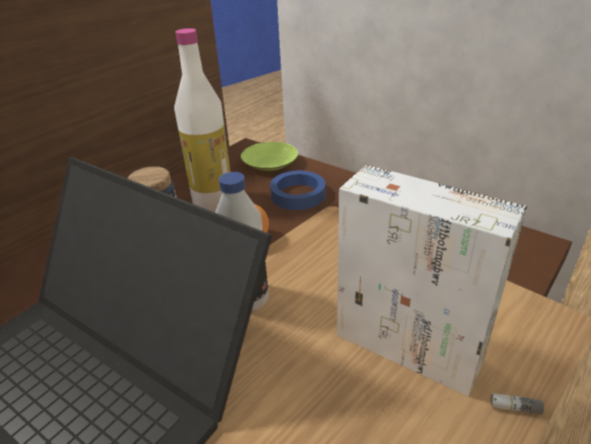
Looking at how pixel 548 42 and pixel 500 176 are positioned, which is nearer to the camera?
pixel 548 42

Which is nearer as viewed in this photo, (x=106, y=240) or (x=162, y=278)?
(x=162, y=278)

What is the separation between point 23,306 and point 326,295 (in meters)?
0.43

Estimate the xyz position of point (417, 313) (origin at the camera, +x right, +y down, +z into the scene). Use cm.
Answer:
(13.0, 9.6, 49.9)

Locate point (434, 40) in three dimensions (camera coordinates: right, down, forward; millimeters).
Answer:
(260, -339, 880)

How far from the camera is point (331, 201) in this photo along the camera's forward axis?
86.2 centimetres

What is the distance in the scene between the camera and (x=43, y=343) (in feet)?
1.94

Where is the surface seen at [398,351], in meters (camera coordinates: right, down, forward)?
(0.119, 0.149, 0.546)

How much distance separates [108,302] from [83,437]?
0.16m

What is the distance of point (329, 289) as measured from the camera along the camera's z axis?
0.67m

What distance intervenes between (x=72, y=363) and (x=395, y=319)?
384 millimetres

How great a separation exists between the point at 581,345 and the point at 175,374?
18.93 inches

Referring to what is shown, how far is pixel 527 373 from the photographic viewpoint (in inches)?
21.28

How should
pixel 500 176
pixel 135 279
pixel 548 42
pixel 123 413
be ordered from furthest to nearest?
pixel 500 176, pixel 548 42, pixel 135 279, pixel 123 413

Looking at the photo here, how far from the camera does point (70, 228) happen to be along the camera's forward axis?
2.044 ft

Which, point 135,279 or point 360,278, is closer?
point 360,278

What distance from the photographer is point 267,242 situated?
0.47 m

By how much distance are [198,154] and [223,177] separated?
0.24 metres

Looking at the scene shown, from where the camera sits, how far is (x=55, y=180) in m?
0.85

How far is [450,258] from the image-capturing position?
1.447 feet

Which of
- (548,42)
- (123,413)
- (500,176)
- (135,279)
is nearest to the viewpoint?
(123,413)

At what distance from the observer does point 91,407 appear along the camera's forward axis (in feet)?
1.68

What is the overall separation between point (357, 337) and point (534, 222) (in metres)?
0.54
